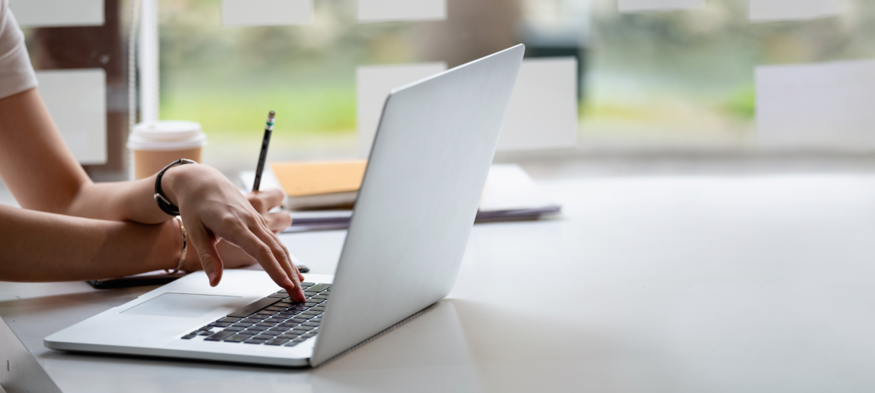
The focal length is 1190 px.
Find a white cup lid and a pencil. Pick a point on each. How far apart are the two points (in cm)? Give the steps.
White cup lid: pixel (166, 135), depth: about 139.1 cm
Pencil: pixel (264, 150), depth: about 123.4 cm
Gap in the image plane: about 13.8 cm
Depth gap = 139.1 - 123.4 = 15.7 cm
Straight-line distance = sqrt(gap in the image plane^2 + depth gap^2) = sqrt(13.8^2 + 15.7^2) = 20.9 cm
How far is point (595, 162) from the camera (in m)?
1.74
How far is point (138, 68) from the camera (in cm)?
169.9
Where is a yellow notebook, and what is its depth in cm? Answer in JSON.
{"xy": [320, 182], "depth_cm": 144.5}
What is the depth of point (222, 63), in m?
1.72
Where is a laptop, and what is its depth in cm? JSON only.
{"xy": [373, 247], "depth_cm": 85.4}
